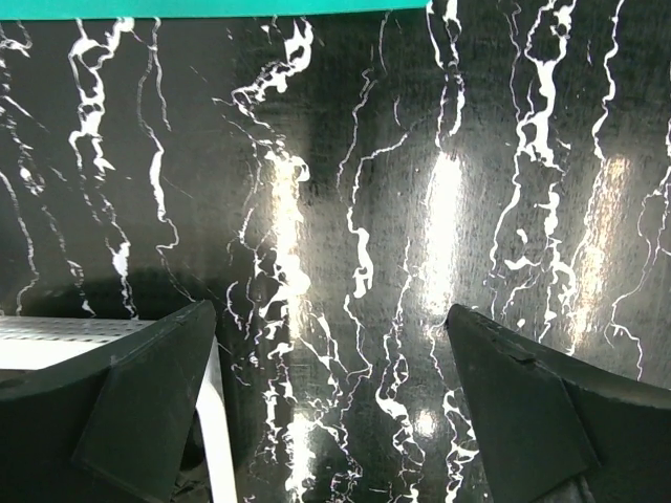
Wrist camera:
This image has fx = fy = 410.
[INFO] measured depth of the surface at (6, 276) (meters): 0.309
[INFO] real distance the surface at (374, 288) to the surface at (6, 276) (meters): 0.280
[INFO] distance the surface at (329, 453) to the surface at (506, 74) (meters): 0.321
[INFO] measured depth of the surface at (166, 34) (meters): 0.246
